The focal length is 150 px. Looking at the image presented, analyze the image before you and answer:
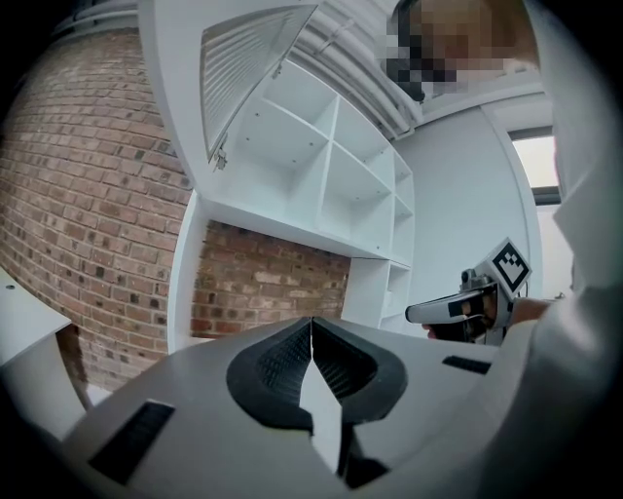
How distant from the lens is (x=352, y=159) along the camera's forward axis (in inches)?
19.24

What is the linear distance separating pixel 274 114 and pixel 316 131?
0.137 metres

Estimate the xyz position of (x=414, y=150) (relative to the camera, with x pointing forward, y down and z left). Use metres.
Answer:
(1.137, -0.965, -1.028)

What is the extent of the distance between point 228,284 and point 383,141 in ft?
3.404

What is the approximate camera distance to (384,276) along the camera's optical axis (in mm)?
604

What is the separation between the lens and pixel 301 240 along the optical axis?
1.802 ft

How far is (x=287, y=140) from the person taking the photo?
44.4cm

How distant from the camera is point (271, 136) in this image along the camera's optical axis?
0.431 metres

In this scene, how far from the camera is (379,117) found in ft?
3.239

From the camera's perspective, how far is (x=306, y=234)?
0.419 meters

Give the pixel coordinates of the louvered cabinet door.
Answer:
(256,80)

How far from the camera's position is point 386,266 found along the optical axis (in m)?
0.607

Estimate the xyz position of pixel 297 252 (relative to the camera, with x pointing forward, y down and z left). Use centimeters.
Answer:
(70.2, 2.9, 6.7)

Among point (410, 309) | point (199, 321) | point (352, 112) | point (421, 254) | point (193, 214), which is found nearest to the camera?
point (410, 309)

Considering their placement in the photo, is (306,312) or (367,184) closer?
(367,184)

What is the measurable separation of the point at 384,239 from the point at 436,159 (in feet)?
3.674

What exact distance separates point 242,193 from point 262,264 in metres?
0.298

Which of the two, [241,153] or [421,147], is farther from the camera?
[421,147]
